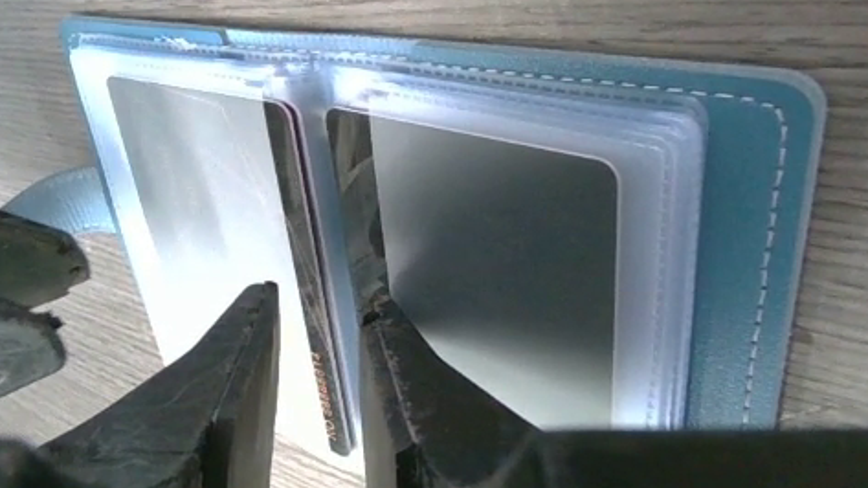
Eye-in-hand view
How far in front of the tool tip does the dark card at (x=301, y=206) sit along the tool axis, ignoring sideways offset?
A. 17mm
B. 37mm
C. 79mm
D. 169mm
A.

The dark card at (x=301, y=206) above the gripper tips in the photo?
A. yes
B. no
A.

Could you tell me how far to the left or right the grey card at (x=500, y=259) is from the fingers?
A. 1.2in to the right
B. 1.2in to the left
A.

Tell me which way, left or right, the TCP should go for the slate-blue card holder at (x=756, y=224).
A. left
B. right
B.

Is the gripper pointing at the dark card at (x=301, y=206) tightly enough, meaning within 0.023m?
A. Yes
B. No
A.

